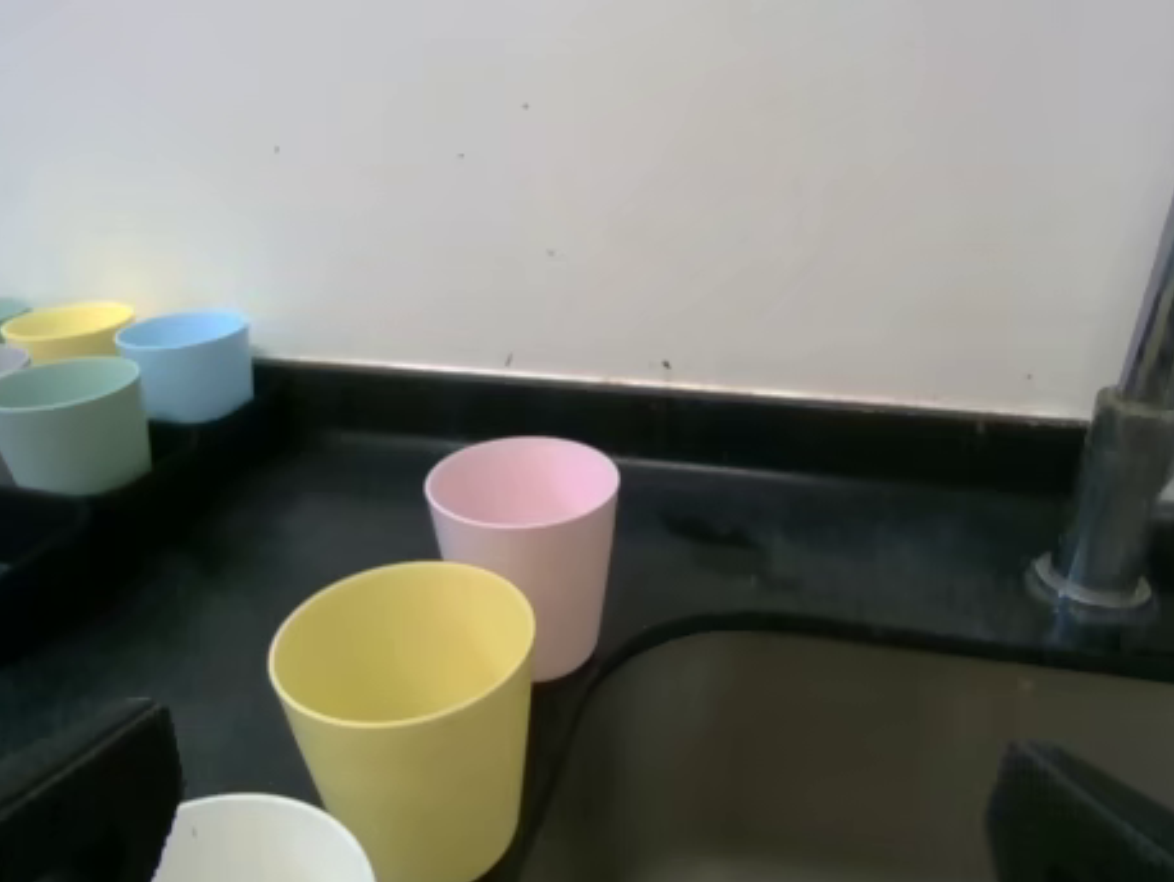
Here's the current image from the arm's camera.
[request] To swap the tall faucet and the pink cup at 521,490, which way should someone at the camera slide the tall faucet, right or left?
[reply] Left.
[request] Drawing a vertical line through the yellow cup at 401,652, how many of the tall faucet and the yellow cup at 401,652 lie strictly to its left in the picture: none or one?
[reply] None.
